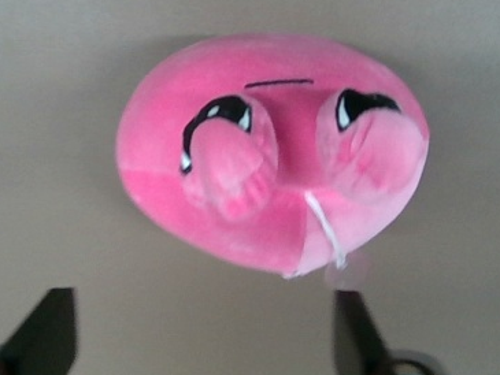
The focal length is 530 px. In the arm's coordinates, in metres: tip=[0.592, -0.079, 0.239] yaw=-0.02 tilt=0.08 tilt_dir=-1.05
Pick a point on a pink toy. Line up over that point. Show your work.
Pink toy: at (274, 149)
Where the gripper would land: (210, 159)
Error right in the picture ≈ 0.030 m
Error up in the picture ≈ 0.041 m
Picture right, in the arm's axes = (cos(yaw), sin(yaw)) = (cos(-0.02), sin(-0.02)) = (1.000, -0.020)
Picture up, in the arm's axes = (-sin(yaw), cos(yaw)) = (0.020, 1.000)
Move = error right × picture right + error up × picture up = 0.030 × (1.000, -0.020) + 0.041 × (0.020, 1.000) = (0.031, 0.040) m
Target = tip + move = (0.592, -0.079) + (0.031, 0.040) = (0.623, -0.039) m
Distance to move = √(0.031² + 0.040²) = 0.051 m
Already lined up (within 0.02 m)? 0.051 ≥ 0.02, so no
